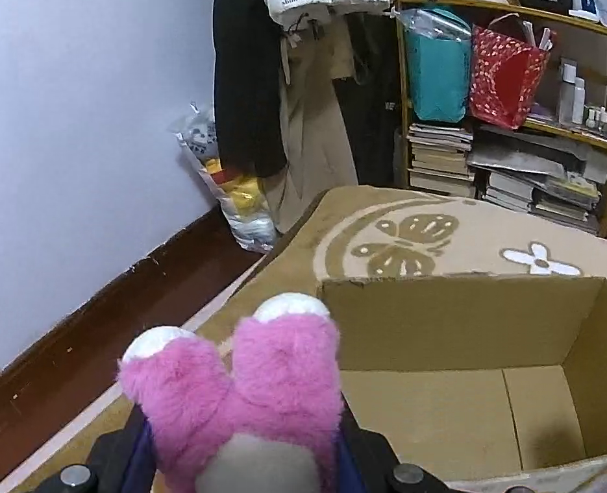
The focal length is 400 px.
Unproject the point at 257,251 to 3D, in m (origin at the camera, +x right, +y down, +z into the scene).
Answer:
(-0.152, 0.016, 1.320)

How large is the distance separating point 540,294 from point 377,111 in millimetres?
1049

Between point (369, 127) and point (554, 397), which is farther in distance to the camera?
point (369, 127)

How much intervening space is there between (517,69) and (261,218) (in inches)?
34.64

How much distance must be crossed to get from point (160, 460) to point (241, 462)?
2.3 centimetres

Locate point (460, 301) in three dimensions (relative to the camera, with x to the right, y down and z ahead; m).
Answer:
(0.117, 0.037, 0.278)

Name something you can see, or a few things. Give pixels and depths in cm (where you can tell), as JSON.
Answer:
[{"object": "pink plush toy", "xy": [247, 456], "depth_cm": 8.6}, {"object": "shelf", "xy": [574, 134]}]

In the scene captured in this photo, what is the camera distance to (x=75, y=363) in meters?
0.969

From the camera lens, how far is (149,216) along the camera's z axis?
1153 mm

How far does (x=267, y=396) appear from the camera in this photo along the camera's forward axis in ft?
0.302

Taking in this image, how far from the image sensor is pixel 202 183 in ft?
4.268

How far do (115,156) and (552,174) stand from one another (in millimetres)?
1247

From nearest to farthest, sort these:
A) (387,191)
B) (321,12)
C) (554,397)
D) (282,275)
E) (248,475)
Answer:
(248,475) → (554,397) → (282,275) → (387,191) → (321,12)

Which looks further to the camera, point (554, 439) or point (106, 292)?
point (106, 292)

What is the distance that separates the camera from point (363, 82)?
1165 mm

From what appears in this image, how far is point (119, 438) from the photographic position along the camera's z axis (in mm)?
81

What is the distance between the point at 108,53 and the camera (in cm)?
88.3

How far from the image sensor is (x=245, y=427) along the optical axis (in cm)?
9.1
